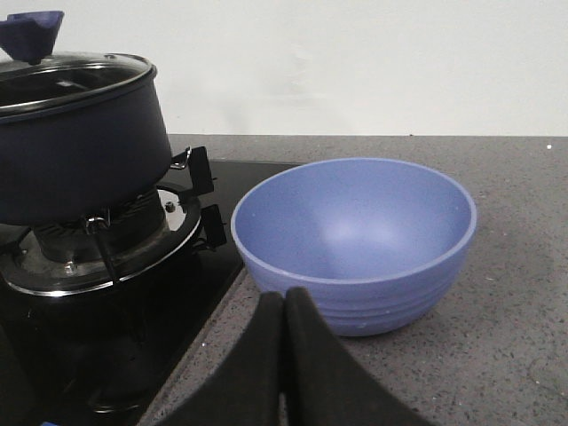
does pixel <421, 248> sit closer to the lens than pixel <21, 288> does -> Yes.
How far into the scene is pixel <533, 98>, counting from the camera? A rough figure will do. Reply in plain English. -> Maybe 0.48 metres.
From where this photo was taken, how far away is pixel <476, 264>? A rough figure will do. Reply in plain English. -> Close to 0.32 metres.
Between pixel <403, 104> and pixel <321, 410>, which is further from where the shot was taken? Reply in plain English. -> Pixel <403, 104> is further away.
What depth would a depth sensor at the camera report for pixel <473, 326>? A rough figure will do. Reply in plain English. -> Depth: 0.27 metres.
